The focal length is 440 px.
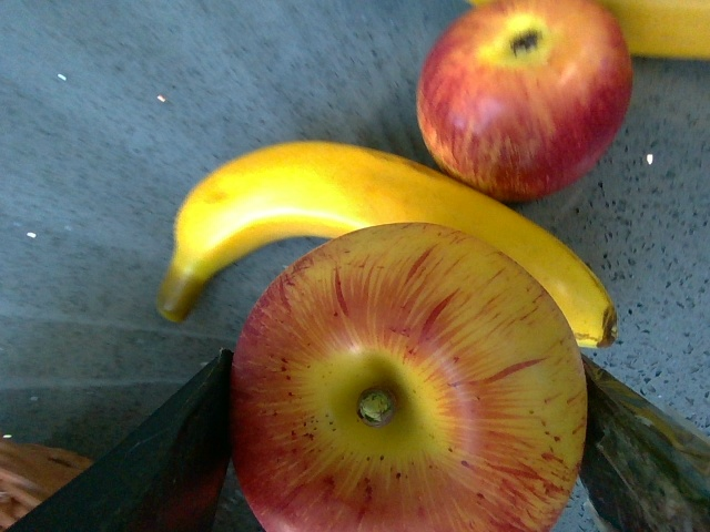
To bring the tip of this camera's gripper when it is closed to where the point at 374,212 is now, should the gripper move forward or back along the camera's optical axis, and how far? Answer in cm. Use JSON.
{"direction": "forward", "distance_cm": 6.2}

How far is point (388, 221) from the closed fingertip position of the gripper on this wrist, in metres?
0.072

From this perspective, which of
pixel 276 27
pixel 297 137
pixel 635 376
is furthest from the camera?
pixel 276 27

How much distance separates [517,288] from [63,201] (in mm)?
279

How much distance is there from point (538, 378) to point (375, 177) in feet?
0.367

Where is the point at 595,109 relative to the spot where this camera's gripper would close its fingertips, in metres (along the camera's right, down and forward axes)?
(0.064, -0.071, 0.030)

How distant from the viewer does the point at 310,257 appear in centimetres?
8.6

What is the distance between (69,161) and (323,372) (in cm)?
27.0

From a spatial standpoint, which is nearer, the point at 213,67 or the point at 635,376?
the point at 635,376

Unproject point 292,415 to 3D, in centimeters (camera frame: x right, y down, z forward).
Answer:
(-1.1, 2.5, 7.7)

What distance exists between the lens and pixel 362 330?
7.6 cm

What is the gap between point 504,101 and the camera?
0.134 m

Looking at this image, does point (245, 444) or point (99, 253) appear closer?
point (245, 444)

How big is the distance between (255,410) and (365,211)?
0.100 meters

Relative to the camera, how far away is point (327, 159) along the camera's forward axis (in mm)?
173

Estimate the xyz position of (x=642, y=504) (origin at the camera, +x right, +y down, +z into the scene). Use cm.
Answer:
(4.7, 3.8, 7.2)

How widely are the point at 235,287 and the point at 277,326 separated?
142 mm

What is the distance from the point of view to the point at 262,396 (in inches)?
3.12

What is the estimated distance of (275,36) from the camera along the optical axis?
24.5cm

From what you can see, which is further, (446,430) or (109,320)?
(109,320)

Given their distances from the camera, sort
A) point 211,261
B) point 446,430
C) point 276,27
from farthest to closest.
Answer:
point 276,27
point 211,261
point 446,430

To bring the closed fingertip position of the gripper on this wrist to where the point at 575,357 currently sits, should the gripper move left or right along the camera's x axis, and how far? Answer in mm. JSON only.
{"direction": "right", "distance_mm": 29}

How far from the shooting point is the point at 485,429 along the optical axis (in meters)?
0.069

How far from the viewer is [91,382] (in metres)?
0.229

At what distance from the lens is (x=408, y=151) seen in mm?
206

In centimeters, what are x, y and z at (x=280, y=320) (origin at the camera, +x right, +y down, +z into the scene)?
(-1.4, 0.9, 8.1)

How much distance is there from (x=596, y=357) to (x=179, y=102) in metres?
0.249
